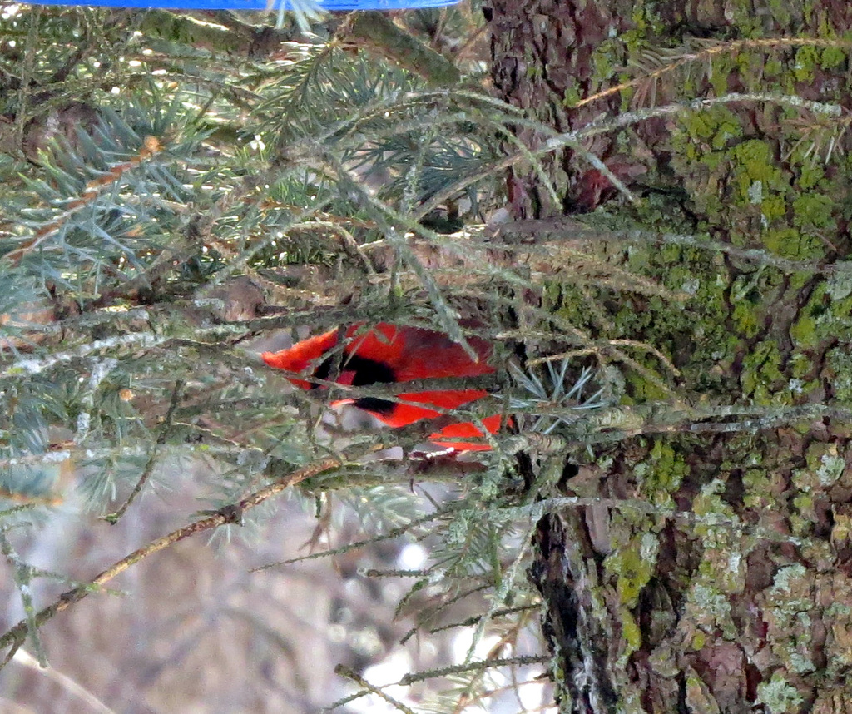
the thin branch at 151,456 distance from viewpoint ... 58.2 centimetres
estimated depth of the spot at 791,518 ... 62.8 centimetres
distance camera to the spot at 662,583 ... 64.6 centimetres
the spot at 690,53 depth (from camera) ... 61.3 centimetres
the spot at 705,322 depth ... 63.9 centimetres
